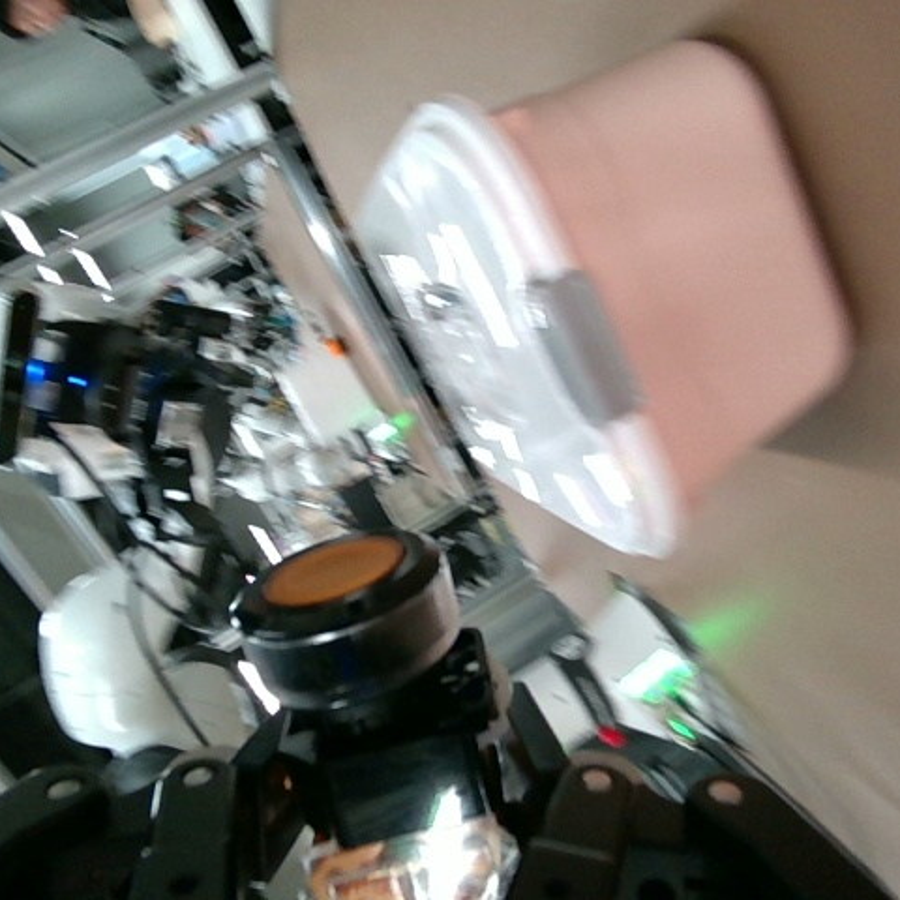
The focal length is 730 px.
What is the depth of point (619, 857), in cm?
9.2
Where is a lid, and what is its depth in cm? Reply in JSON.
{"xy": [507, 327], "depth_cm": 34.5}
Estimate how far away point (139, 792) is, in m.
0.11
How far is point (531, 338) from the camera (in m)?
0.32
